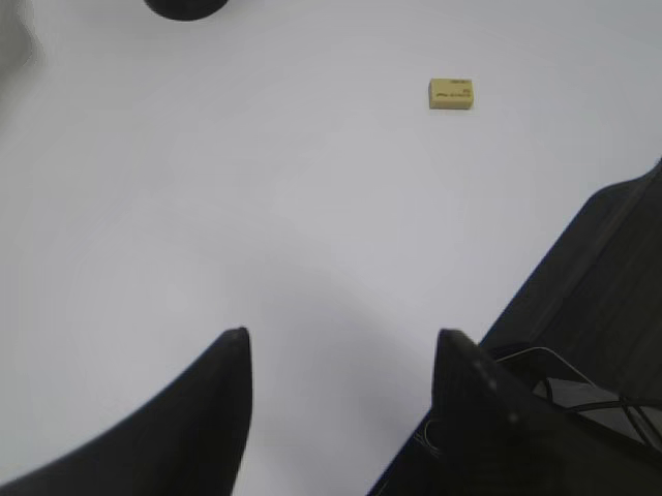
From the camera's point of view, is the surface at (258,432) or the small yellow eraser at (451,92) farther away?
small yellow eraser at (451,92)
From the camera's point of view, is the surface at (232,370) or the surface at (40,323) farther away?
surface at (40,323)
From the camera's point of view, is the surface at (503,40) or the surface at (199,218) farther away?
surface at (503,40)
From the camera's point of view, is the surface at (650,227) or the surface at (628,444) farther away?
surface at (650,227)
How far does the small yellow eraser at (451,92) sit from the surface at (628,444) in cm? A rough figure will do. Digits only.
43
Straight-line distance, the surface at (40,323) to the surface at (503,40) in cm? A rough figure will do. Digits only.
40
